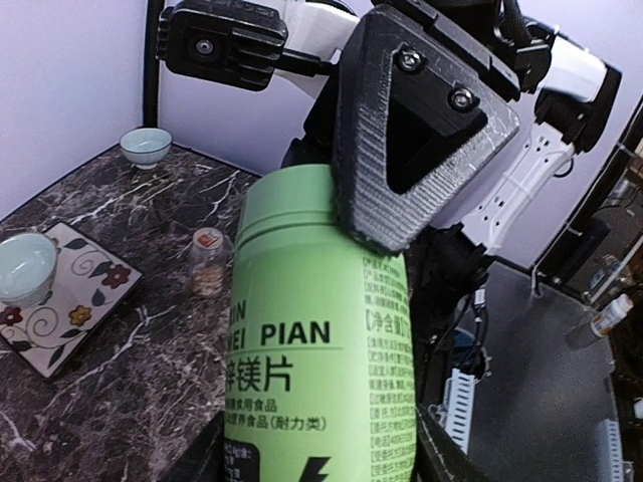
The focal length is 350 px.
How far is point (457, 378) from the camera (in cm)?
45.0
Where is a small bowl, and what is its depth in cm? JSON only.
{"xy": [144, 146], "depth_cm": 63.8}
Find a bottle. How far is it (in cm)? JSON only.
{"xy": [319, 394], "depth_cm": 6.4}
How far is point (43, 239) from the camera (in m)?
0.373
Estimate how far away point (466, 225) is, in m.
0.449
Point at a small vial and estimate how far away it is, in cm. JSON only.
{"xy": [211, 248], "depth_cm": 41.2}
